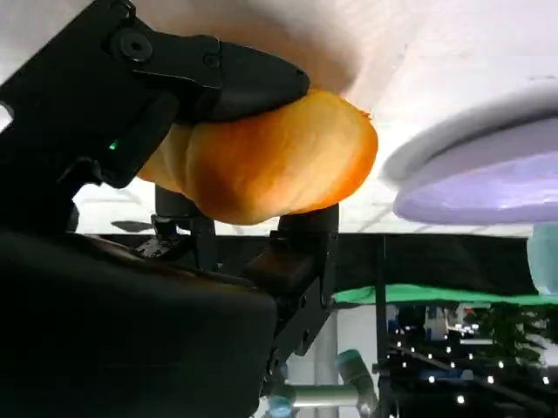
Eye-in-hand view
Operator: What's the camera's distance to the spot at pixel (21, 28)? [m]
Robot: 0.114
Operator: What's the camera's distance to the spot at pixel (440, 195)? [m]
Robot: 0.279
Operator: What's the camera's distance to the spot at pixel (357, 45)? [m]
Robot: 0.122
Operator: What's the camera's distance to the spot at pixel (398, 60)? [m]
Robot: 0.130
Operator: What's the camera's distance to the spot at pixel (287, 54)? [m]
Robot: 0.127
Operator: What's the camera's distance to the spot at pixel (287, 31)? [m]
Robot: 0.115
